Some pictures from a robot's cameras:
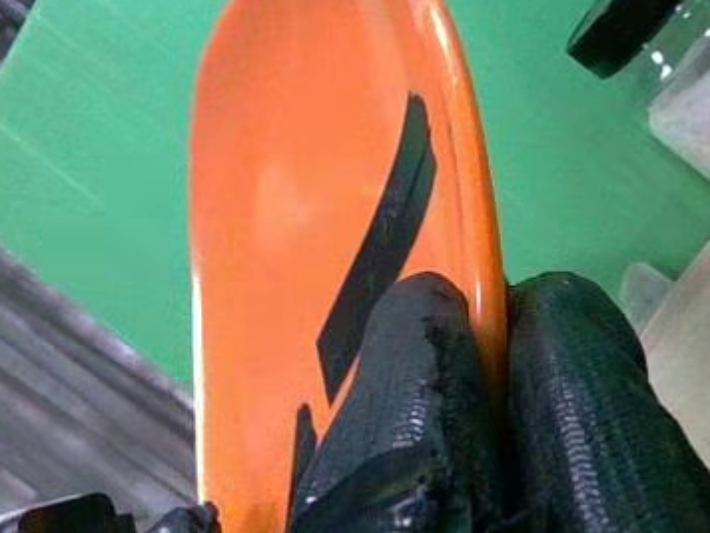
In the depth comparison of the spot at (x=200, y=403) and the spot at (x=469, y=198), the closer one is the spot at (x=469, y=198).
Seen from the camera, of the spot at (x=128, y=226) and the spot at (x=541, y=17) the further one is the spot at (x=128, y=226).
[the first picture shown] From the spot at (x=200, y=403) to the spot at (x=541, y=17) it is 14.0 in.
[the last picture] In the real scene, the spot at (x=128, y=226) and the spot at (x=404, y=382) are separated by 22.3 in, point to point.
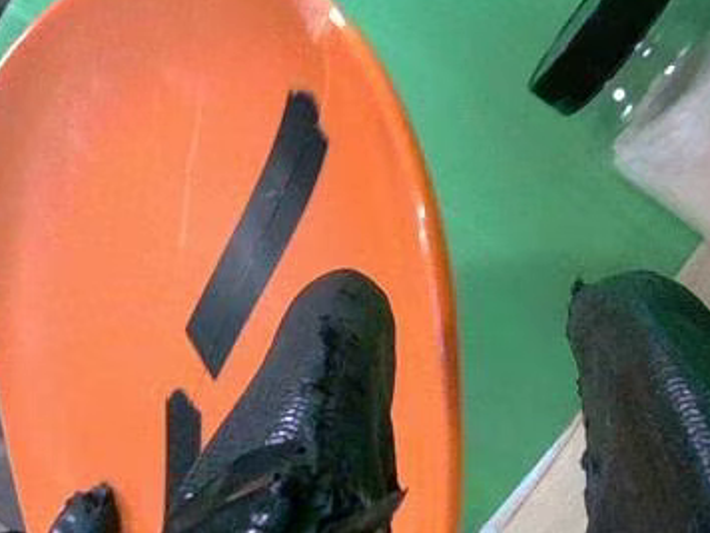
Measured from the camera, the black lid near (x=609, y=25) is 15.0 in away.
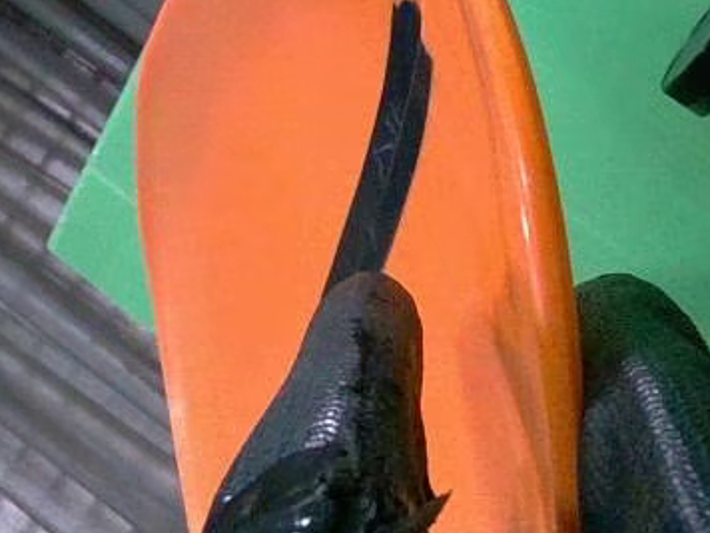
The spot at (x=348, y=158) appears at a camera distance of 6.8 in.
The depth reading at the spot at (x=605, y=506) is 2.6 in.
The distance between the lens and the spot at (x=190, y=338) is 9.6 in.
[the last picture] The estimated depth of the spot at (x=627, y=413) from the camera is 2.6 in.
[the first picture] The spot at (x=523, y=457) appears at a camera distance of 2.7 in.
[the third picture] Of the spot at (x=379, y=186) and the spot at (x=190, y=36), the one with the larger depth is the spot at (x=190, y=36).
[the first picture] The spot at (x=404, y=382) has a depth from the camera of 2.7 in.
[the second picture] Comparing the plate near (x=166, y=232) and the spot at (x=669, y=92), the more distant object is the spot at (x=669, y=92).
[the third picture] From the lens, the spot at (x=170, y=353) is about 9.9 in away.
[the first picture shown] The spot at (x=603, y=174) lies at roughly 20.2 in from the camera.
